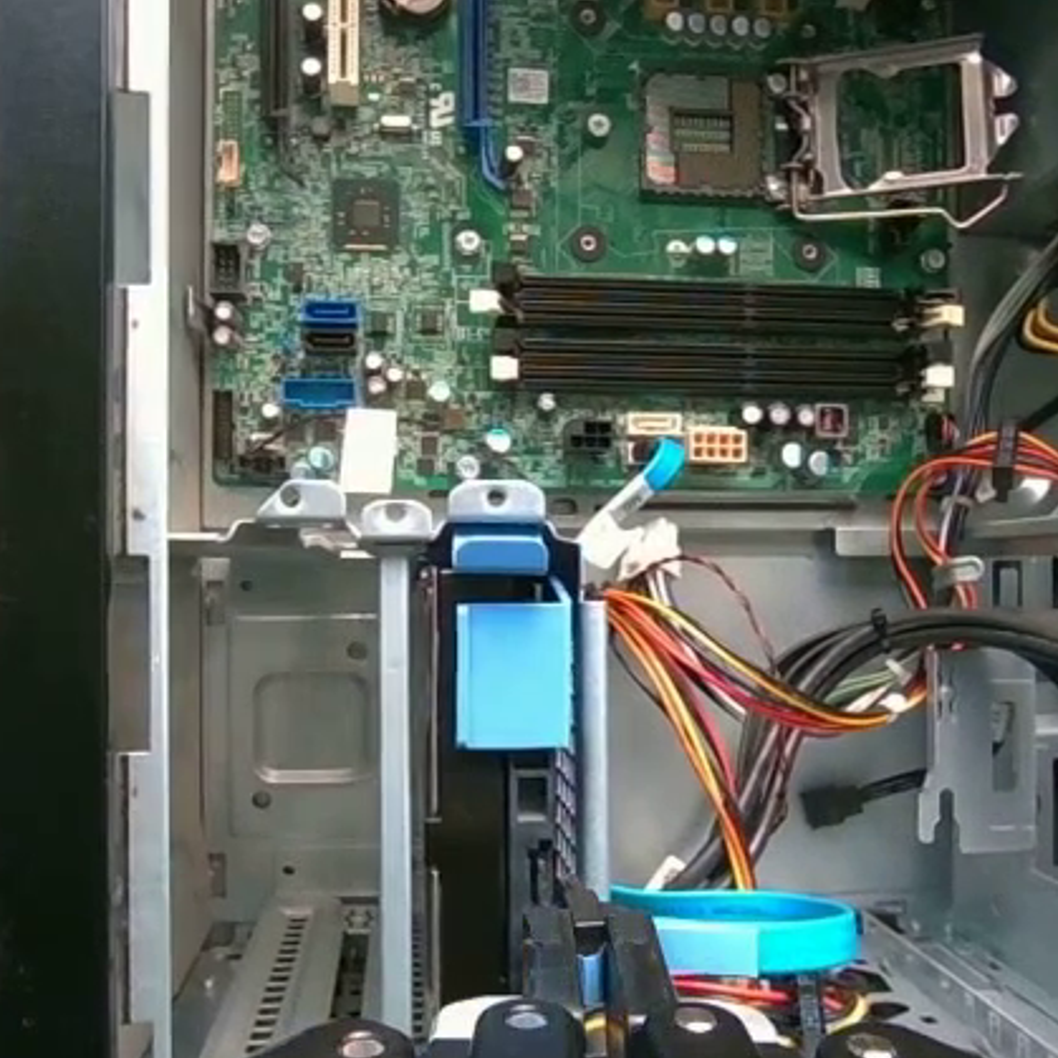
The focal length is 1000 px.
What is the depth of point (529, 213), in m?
0.32
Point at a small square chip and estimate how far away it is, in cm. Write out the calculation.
Location: (362, 203)
Edge pixels: (364, 180), (364, 251)
Span in pixels = 251 - 180 = 71 px
Actual span ~ 2.3 cm
Depth = focal length * actual span / span in pixels = 1000 * 2.3 / 71 = 32.4 cm
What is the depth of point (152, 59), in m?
0.16
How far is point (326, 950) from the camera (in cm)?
27.9
